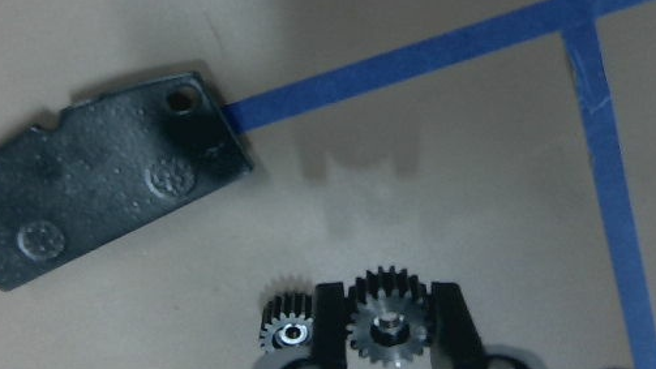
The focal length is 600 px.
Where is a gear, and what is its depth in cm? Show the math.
Pixel: (390, 326)
Edges: (389, 269), (389, 363)
Span in pixels = 363 - 269 = 94 px
True span ≈ 2.3 cm
Depth = focal length × true span / span in pixels = 600 × 2.3 / 94 = 14.7 cm
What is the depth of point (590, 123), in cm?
18.7
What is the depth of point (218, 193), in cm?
18.9
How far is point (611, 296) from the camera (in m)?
0.207
